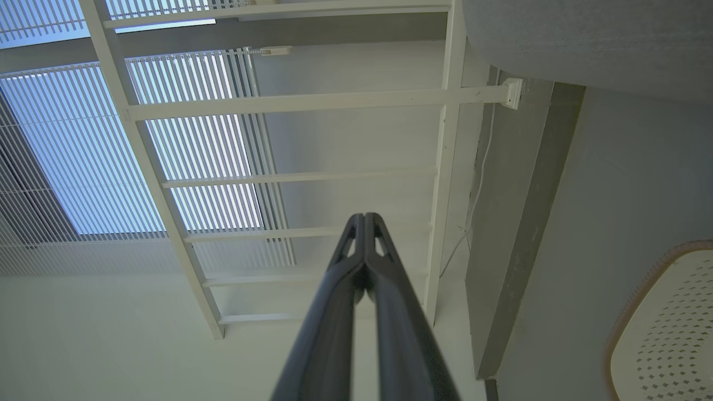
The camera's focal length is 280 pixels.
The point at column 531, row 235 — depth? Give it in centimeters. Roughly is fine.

Approximately 72 cm

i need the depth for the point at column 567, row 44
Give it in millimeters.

Approximately 212 mm

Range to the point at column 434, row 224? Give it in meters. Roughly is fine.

Approximately 0.86 m

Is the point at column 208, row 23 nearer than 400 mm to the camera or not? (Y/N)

N

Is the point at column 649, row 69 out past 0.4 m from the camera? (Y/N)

N

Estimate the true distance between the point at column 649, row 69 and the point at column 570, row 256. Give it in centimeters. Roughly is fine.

Approximately 61 cm

